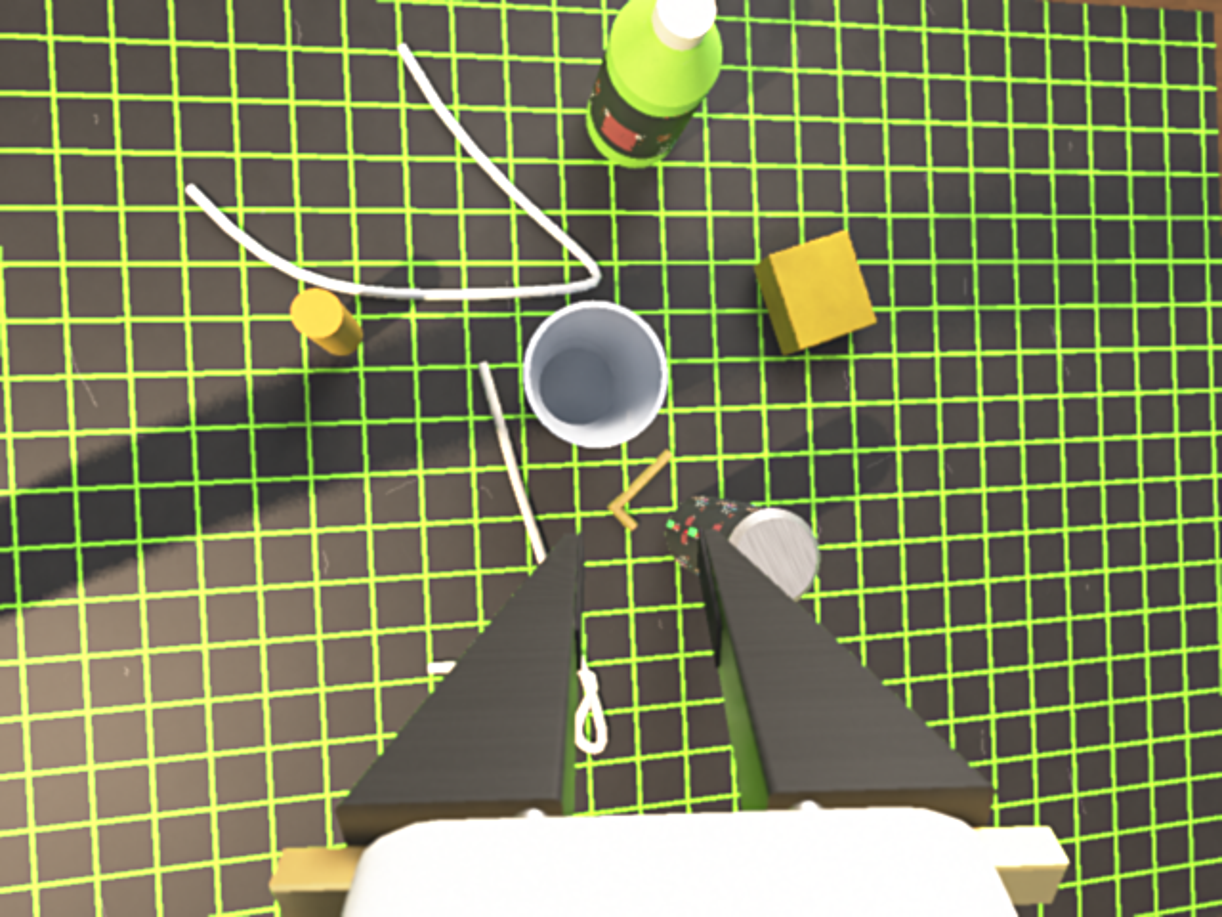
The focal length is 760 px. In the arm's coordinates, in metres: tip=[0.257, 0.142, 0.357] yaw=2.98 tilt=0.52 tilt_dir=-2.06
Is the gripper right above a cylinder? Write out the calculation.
Cylinder: at (327, 321)
Where the gripper would land: (530, 485)
Gap right in the picture ≈ -0.112 m
Gap up in the picture ≈ 0.097 m
Picture right, in the arm's axes = (cos(yaw), sin(yaw)) = (cos(2.98), sin(2.98)) = (-0.987, 0.161)
Picture up, in the arm's axes = (-sin(yaw), cos(yaw)) = (-0.161, -0.987)
Move = gap right × picture right + gap up × picture up = -0.112 × (-0.987, 0.161) + 0.097 × (-0.161, -0.987) = (0.095, -0.114) m
Goal = tip + move = (0.257, 0.142) + (0.095, -0.114) = (0.352, 0.028) m
Length of the move = √(0.095² + (-0.114)²) = 0.148 m
Lined up (within 0.02 m)? 0.148 ≥ 0.02, so no
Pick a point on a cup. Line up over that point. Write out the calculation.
Cup: at (594, 373)
Where the gripper would land: (530, 485)
Gap right in the picture ≈ 0.046 m
Gap up in the picture ≈ 0.073 m
Picture right, in the arm's axes = (cos(yaw), sin(yaw)) = (cos(2.98), sin(2.98)) = (-0.987, 0.161)
Picture up, in the arm's axes = (-sin(yaw), cos(yaw)) = (-0.161, -0.987)
Move = gap right × picture right + gap up × picture up = 0.046 × (-0.987, 0.161) + 0.073 × (-0.161, -0.987) = (-0.057, -0.065) m
Goal = tip + move = (0.257, 0.142) + (-0.057, -0.065) = (0.200, 0.077) m
Length of the move = √((-0.057)² + (-0.065)²) = 0.086 m
Already lined up (within 0.02 m)? 0.086 ≥ 0.02, so no
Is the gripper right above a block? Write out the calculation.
Block: at (814, 293)
Where the gripper would land: (530, 485)
Gap right in the picture ≈ 0.193 m
Gap up in the picture ≈ 0.123 m
Picture right, in the arm's axes = (cos(yaw), sin(yaw)) = (cos(2.98), sin(2.98)) = (-0.987, 0.161)
Picture up, in the arm's axes = (-sin(yaw), cos(yaw)) = (-0.161, -0.987)
Move = gap right × picture right + gap up × picture up = 0.193 × (-0.987, 0.161) + 0.123 × (-0.161, -0.987) = (-0.210, -0.090) m
Goal = tip + move = (0.257, 0.142) + (-0.210, -0.090) = (0.047, 0.052) m
Length of the move = √((-0.210)² + (-0.090)²) = 0.228 m
Lined up (within 0.02 m)? 0.228 ≥ 0.02, so no
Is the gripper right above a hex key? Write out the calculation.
Hex key: at (634, 490)
Where the gripper would land: (530, 485)
Gap right in the picture ≈ 0.070 m
Gap up in the picture ≈ -0.006 m
Picture right, in the arm's axes = (cos(yaw), sin(yaw)) = (cos(2.98), sin(2.98)) = (-0.987, 0.161)
Picture up, in the arm's axes = (-sin(yaw), cos(yaw)) = (-0.161, -0.987)
Move = gap right × picture right + gap up × picture up = 0.070 × (-0.987, 0.161) + (-0.006) × (-0.161, -0.987) = (-0.068, 0.017) m
Goal = tip + move = (0.257, 0.142) + (-0.068, 0.017) = (0.189, 0.159) m
Length of the move = √((-0.068)² + 0.017²) = 0.070 m
Lined up (within 0.02 m)? 0.070 ≥ 0.02, so no
